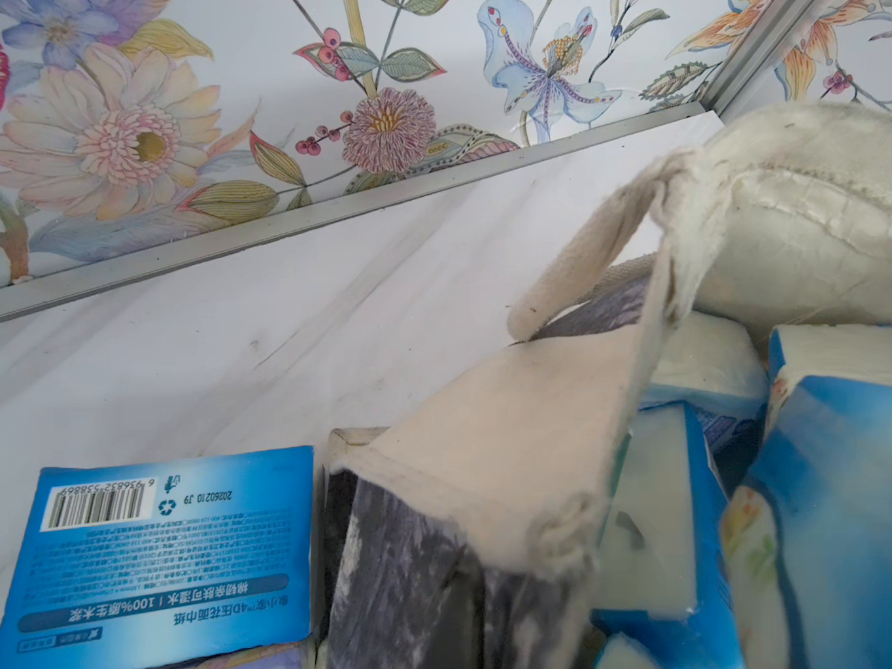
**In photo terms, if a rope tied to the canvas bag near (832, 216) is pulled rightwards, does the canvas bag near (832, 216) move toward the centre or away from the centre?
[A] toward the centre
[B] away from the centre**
[B]

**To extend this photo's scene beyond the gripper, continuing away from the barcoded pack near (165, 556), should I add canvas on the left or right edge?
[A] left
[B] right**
[B]

